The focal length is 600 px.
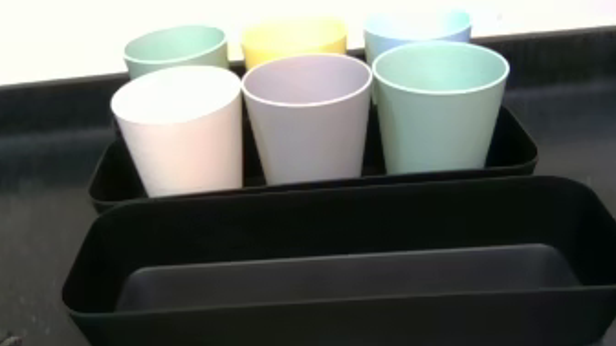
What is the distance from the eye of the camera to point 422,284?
12.64 inches

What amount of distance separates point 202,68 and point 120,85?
5.67 inches

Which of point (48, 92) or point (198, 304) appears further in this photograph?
point (48, 92)

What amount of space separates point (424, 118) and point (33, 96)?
34.6cm

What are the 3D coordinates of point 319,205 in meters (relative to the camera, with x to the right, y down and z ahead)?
(0.006, 0.018, 0.325)

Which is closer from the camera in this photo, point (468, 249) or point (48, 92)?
point (468, 249)

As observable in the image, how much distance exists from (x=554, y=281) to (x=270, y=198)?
155mm

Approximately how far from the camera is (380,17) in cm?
44.1

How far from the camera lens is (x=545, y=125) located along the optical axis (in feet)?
1.496

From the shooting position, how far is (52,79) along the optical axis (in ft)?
1.648

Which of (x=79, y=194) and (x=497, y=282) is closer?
(x=497, y=282)

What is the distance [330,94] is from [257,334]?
17.4 centimetres

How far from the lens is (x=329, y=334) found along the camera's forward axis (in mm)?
270

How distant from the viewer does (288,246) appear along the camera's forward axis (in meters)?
0.338

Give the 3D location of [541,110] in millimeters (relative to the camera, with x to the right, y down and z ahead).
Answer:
(182, -48, 475)

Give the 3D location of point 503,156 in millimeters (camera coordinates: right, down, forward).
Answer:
(119, -10, 370)

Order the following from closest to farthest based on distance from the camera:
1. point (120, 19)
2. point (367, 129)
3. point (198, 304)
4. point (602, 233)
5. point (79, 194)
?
point (602, 233) → point (198, 304) → point (367, 129) → point (79, 194) → point (120, 19)

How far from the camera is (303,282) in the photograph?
328mm

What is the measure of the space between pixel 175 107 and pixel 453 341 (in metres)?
0.223

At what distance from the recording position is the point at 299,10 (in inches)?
18.81

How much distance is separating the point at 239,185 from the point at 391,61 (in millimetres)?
122

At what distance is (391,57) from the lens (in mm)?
375

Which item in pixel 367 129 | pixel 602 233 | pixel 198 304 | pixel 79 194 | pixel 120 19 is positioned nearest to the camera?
pixel 602 233
